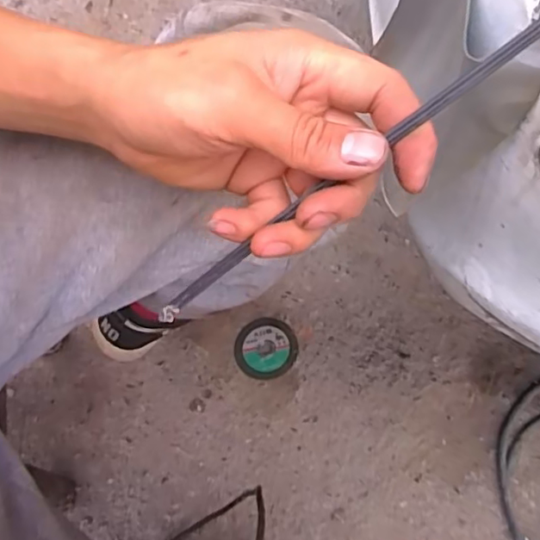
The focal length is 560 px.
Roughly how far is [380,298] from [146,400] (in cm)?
34.5

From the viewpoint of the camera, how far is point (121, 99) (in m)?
0.217

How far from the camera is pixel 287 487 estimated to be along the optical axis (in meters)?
0.693

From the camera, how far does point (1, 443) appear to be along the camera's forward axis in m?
0.387

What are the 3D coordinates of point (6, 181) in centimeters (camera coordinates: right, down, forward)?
(-15.7, -5.3, 32.4)

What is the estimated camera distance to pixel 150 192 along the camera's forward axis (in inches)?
12.68

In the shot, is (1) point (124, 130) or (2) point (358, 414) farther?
(2) point (358, 414)

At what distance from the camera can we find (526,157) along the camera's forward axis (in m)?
0.280

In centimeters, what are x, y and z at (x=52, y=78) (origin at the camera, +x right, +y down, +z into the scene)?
(-9.2, -8.1, 23.0)

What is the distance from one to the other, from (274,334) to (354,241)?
0.607 ft

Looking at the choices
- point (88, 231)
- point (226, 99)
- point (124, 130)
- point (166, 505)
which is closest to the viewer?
point (226, 99)

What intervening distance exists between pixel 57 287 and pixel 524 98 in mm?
279

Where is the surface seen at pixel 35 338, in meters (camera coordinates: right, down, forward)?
(-0.163, 0.047, 0.385)

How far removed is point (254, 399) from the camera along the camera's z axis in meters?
0.743

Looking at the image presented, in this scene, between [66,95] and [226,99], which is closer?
[226,99]

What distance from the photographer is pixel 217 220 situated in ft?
0.769

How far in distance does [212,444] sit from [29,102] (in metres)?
0.551

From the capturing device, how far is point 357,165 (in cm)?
21.8

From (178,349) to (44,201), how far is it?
463 mm

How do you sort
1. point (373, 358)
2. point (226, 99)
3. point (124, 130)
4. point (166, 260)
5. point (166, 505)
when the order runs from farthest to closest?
1. point (373, 358)
2. point (166, 505)
3. point (166, 260)
4. point (124, 130)
5. point (226, 99)

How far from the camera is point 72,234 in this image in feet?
1.084

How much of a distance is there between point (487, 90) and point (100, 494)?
63.2 cm
